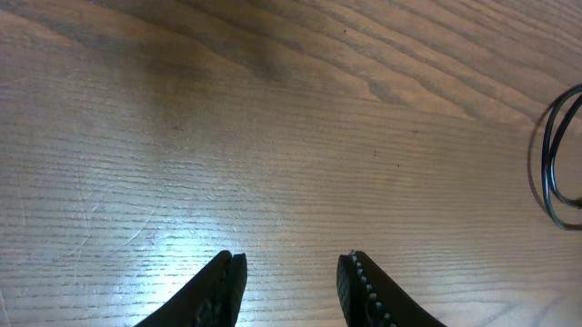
> Where along the depth axis is pixel (95, 59), counting from the camera?
[A] 0.515 metres
[B] 0.141 metres
[C] 0.270 metres
[D] 0.074 metres
[B]
> how far is it pixel (137, 21) to pixel (567, 212)
[A] 0.437 metres
[B] 0.211 metres
[C] 0.908 metres
[A]
> How far back from the lens is pixel (192, 174)?
[A] 0.060 metres
[B] 0.168 metres
[C] 0.085 metres
[D] 0.119 metres
[B]
